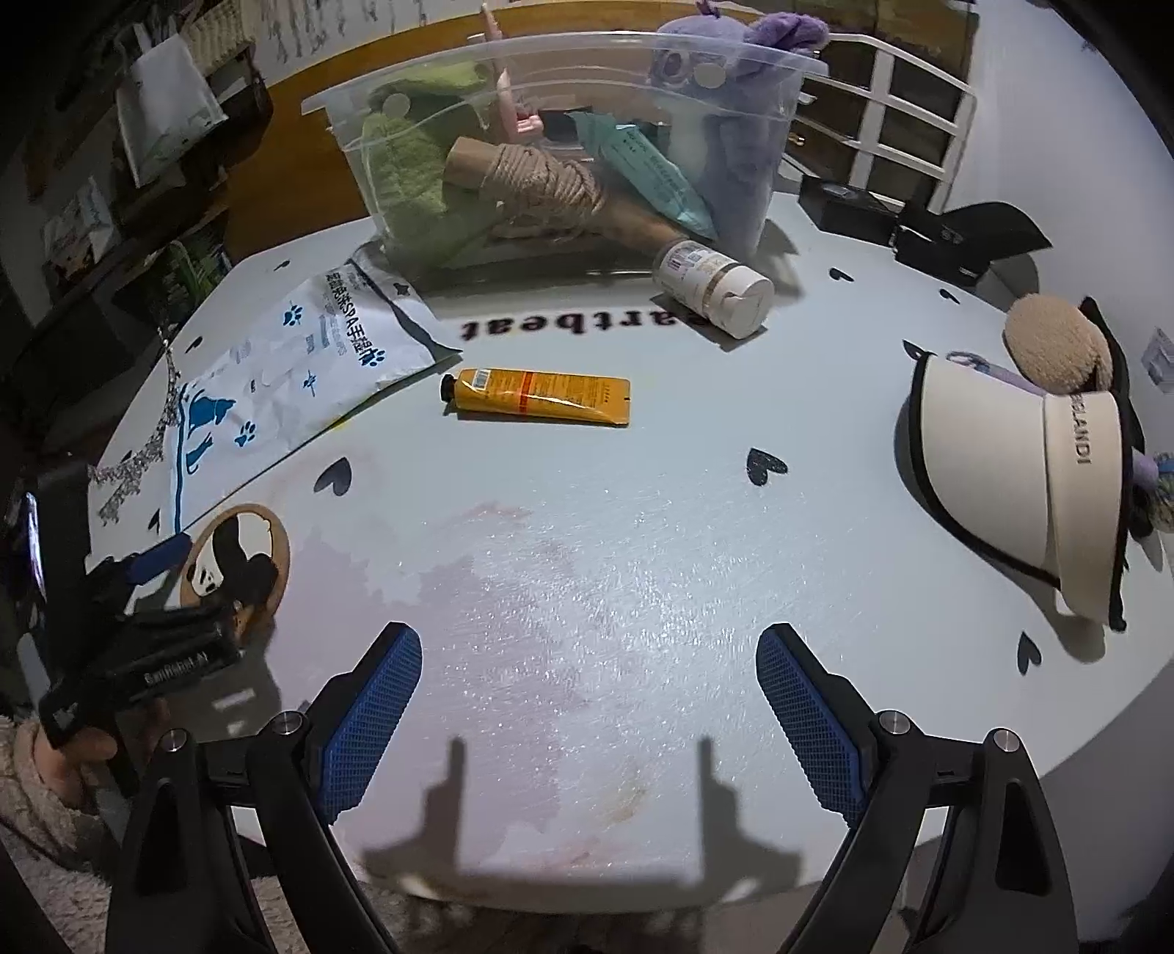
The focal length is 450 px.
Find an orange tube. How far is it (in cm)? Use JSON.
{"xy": [539, 396], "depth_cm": 25.2}
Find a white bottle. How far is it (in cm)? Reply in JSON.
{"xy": [715, 287], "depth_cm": 26.6}
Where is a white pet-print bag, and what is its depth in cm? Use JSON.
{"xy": [293, 366], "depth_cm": 28.9}
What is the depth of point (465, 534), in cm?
22.3
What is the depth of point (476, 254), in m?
0.332
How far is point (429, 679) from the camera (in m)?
0.184
